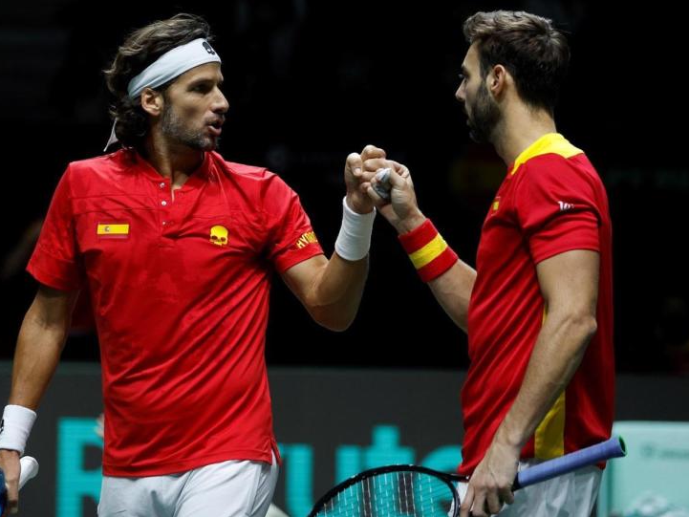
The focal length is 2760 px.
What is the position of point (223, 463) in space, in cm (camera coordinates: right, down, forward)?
(-31, 52, 696)

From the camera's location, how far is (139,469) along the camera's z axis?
704 centimetres

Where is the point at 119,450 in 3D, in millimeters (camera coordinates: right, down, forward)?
(-580, 496, 7134)

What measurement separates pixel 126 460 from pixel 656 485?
20.3ft

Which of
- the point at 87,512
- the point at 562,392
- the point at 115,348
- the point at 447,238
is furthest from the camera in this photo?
the point at 447,238

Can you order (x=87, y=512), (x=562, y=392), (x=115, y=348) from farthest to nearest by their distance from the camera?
(x=87, y=512) → (x=115, y=348) → (x=562, y=392)

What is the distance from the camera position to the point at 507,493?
19.8 feet

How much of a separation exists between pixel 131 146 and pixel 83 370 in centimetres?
558

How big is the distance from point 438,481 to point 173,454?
27.3 inches

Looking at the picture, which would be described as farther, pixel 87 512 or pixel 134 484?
pixel 87 512

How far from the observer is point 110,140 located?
784 cm

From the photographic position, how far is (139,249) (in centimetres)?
724

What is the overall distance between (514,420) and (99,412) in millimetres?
7077

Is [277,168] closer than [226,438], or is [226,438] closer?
[226,438]

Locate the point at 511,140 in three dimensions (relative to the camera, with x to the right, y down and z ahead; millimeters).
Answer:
(403, -286, 6666)

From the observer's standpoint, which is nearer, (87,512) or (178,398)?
(178,398)

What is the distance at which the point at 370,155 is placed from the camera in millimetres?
7293

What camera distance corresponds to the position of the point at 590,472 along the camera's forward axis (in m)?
6.44

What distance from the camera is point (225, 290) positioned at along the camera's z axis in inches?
286

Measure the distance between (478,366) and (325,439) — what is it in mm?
6581

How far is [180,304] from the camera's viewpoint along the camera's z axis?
23.4 feet

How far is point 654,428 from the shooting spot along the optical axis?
12812 millimetres

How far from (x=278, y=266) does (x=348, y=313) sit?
246mm
